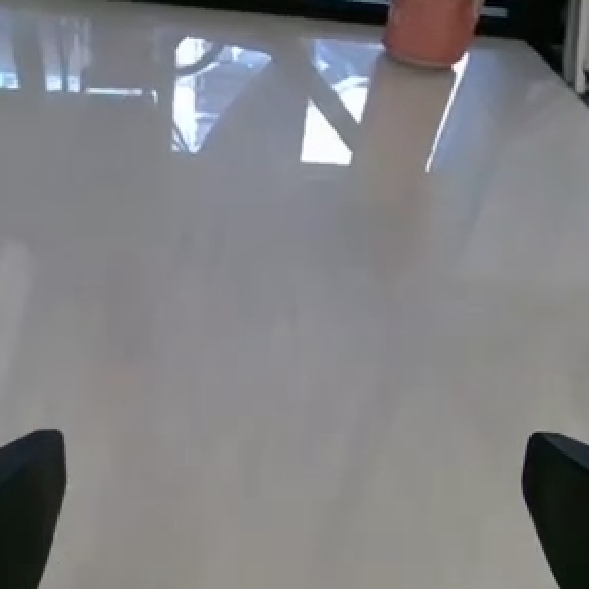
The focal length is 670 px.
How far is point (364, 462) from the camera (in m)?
0.232
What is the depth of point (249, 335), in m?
0.274
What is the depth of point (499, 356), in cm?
27.9
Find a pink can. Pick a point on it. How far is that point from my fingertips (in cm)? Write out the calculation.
Where the fingertips would meet: at (272, 466), depth ≈ 11.0 cm
Pink can: at (440, 27), depth ≈ 48.2 cm
Forward = object depth - fingertip depth = 48.2 - 11.0 = 37.2 cm
Right of the fingertips ≈ 15.7 cm
Down from the fingertips ≈ -25.5 cm
Distance = sqrt(forward^2 + right^2 + down^2) = sqrt(37.2^2 + 15.7^2 + (-25.5)^2) = 47.8 cm
